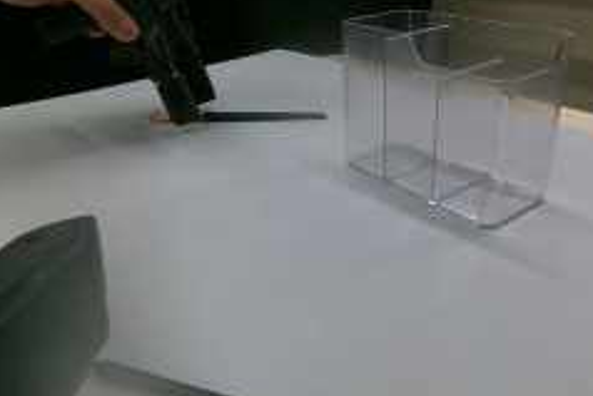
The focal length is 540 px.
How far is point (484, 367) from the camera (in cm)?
21.3
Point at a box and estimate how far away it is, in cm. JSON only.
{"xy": [452, 78], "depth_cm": 28.7}
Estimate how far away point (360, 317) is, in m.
0.244
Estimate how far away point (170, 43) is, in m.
0.475
